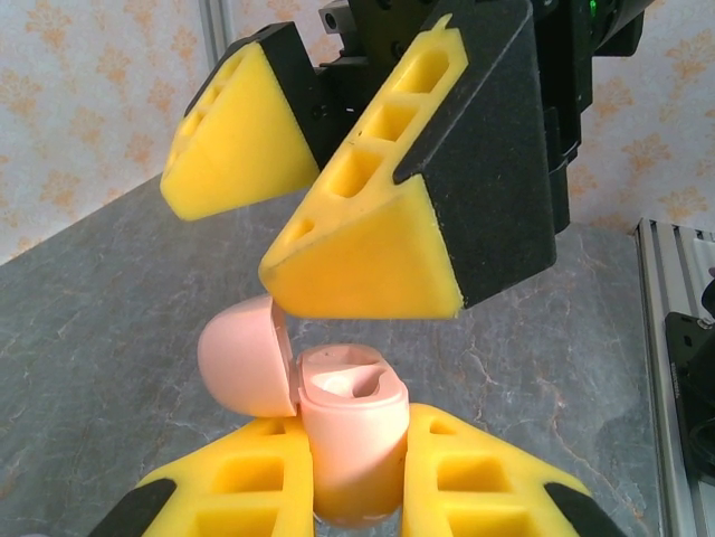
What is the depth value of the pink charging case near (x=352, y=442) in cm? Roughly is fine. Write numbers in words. seven centimetres
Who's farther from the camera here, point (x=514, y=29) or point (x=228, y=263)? point (x=228, y=263)
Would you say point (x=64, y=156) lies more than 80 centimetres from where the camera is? no
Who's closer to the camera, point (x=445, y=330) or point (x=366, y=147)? point (x=366, y=147)
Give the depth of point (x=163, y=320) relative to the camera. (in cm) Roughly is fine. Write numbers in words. forty-six centimetres
